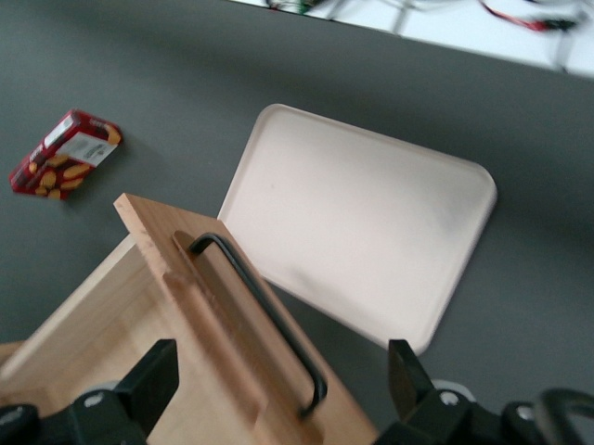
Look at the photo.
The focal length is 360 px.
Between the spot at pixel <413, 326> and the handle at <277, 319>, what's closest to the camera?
the handle at <277, 319>
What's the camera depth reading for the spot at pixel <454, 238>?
479 millimeters
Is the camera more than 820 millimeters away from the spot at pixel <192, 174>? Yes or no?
no
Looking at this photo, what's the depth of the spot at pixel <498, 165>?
465 millimeters
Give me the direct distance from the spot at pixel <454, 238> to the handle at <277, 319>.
333 millimeters
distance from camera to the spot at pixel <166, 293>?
221 millimeters
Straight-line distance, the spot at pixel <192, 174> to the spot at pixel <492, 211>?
488 millimeters
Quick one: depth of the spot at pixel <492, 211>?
464 millimeters
